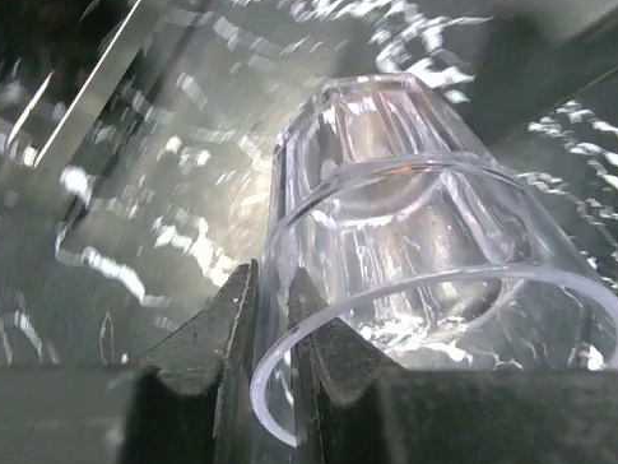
In the depth comparison of the spot at pixel (65, 298) and the spot at pixel (181, 441), the closer one is the spot at pixel (181, 441).
The camera depth at the spot at pixel (238, 133) is 13.2 inches.
The spot at pixel (576, 147) is at a depth of 14.0 inches.
The camera sees the spot at pixel (498, 63) at a depth of 7.3 inches.
